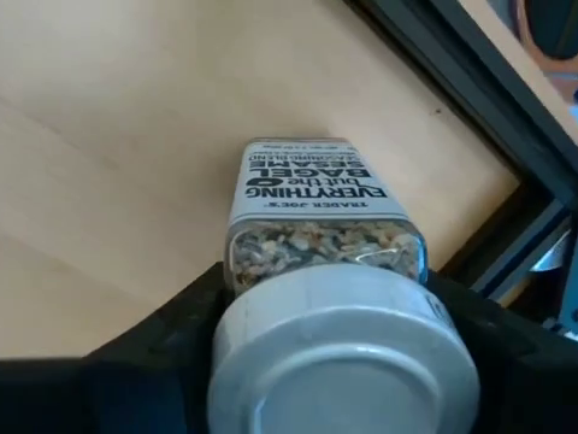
**Question:** Camera-to-point [214, 40] range (cm)?
**Answer:** About 13.9 cm.

**Question:** what depth is the black frame rail at [466, 72] at
I need it in cm.
**Answer:** About 14.4 cm.

**Question:** Point [116, 322] vs the lid at [341, 350], which is nearer the lens?
**Answer:** The lid at [341, 350].

**Question:** For this image, determine the depth of point [517, 213]. I need it in cm.
**Answer:** About 18.7 cm.

**Question:** Compute the depth of point [329, 228] in camera coordinates. I need it in cm.
**Answer:** About 8.1 cm.

**Question:** From the black frame rail at [466, 72], how far is the lid at [341, 350] (cm)?
**Answer:** About 12.4 cm.

